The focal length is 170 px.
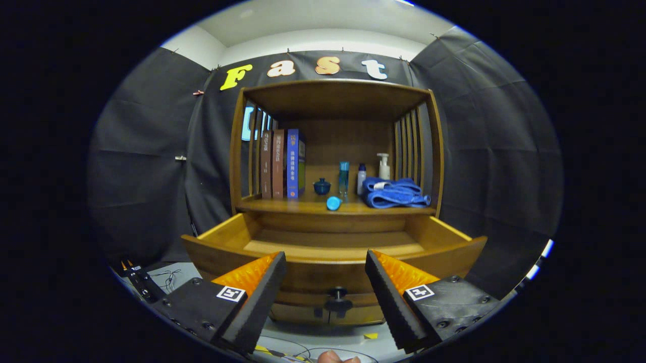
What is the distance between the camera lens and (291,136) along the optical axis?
1.566 ft

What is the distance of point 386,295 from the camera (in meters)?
0.077

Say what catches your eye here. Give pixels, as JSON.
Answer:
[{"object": "drawer", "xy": [333, 247]}]

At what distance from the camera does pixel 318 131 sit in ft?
2.131

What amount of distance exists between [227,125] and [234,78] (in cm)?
49.8

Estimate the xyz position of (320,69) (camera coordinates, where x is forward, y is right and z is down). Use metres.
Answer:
(0.858, -0.050, -0.940)

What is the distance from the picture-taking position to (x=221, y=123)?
0.875 metres

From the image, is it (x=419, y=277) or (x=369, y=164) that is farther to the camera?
(x=369, y=164)

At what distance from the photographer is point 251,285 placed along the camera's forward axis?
0.081 m

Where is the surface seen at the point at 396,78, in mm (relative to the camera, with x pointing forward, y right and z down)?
(863, 501, -910)

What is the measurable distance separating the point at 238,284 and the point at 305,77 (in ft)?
4.001

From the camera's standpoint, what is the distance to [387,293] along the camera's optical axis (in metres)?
0.078

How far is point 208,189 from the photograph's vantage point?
36.36 inches

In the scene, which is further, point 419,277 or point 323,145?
point 323,145

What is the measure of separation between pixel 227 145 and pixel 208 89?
0.708 metres

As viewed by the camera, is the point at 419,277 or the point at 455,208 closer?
the point at 419,277

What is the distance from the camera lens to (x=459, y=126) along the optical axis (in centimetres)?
63.9

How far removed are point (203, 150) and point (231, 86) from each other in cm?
59.5
